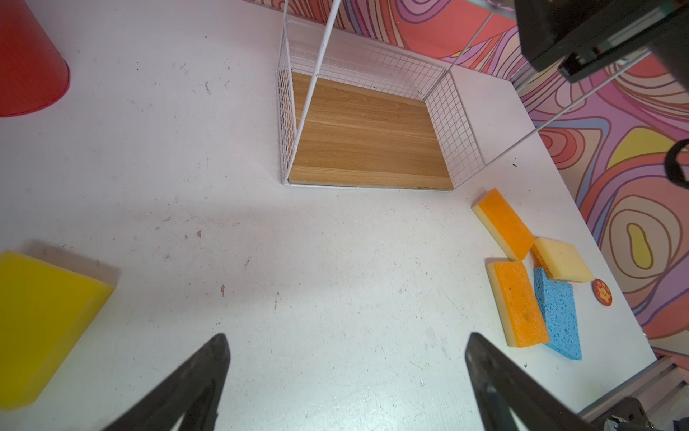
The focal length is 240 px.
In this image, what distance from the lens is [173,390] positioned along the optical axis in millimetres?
66

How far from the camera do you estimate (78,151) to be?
253mm

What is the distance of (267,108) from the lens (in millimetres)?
363

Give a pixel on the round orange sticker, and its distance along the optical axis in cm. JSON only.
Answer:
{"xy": [602, 295], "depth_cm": 48.8}

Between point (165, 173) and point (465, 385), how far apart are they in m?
0.44

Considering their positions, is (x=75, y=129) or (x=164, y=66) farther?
(x=164, y=66)

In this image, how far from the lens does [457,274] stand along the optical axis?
0.38 metres

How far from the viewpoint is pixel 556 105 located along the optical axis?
2.242ft

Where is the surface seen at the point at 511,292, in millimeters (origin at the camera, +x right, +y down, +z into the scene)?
(258, 118, 379)

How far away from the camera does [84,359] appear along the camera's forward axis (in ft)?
0.66

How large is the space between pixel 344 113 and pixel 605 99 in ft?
2.21

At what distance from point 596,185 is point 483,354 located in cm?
79.0

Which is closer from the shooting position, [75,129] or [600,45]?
[600,45]

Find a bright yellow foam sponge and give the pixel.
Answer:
(37, 328)

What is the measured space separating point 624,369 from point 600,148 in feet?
1.52

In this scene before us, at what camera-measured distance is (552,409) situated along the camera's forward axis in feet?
0.20

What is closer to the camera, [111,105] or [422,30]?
[111,105]

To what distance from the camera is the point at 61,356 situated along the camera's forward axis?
190 mm

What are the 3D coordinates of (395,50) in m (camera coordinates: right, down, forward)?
(0.108, -0.336, 0.539)
